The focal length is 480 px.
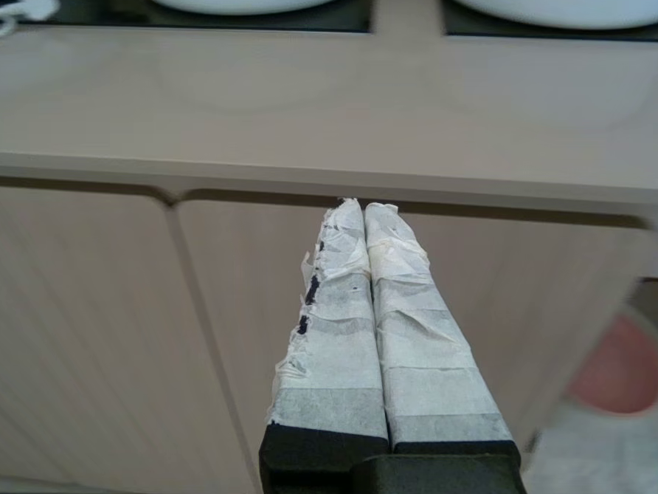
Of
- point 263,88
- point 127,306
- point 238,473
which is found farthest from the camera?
point 238,473

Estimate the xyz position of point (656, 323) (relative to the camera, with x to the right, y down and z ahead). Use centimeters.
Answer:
(55.8, 12.9, 82.2)

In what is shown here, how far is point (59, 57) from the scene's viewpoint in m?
0.540

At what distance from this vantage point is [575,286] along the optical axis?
0.438 meters

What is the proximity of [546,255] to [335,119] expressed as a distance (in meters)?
0.220

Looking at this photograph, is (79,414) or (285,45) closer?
(285,45)

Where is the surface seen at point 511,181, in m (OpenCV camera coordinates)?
(0.141, -0.051, 0.375)

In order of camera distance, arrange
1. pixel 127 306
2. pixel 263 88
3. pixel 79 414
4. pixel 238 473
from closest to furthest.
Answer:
pixel 263 88
pixel 127 306
pixel 79 414
pixel 238 473

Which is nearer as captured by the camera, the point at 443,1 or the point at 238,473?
the point at 443,1

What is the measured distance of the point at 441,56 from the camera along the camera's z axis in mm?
532

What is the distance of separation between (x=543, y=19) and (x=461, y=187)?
320mm

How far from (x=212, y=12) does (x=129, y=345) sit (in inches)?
17.02

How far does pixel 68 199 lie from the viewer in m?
0.432

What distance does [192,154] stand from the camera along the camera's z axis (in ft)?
1.319

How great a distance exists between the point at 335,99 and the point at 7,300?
444 millimetres

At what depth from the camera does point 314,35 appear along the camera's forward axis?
575 mm

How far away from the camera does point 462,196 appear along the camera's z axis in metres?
0.389

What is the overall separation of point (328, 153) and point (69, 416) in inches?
26.84

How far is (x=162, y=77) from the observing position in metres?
0.506

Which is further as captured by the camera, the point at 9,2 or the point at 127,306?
the point at 9,2

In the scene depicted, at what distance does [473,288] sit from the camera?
0.455 m

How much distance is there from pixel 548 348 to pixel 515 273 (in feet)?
0.411

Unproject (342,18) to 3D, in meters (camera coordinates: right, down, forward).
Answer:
(0.018, -0.289, 0.613)
